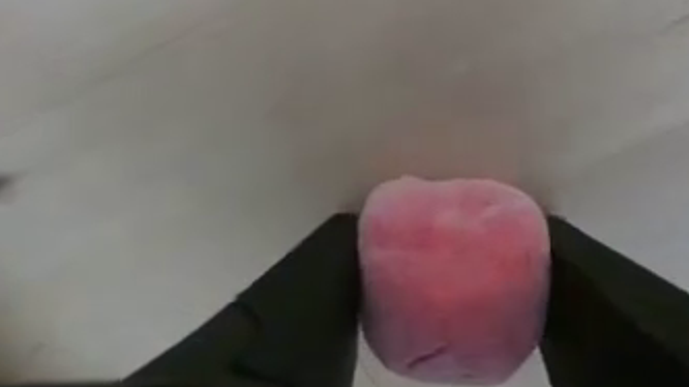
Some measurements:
- depth at pixel (495, 34) (cm): 9.6
- estimated depth of pixel (212, 21) (cm): 9.9
- additional distance pixel (321, 199) beyond pixel (241, 309) (cm): 3.7
- range to pixel (346, 69) (cm): 10.1
- pixel (532, 79) camera range (cm): 9.9
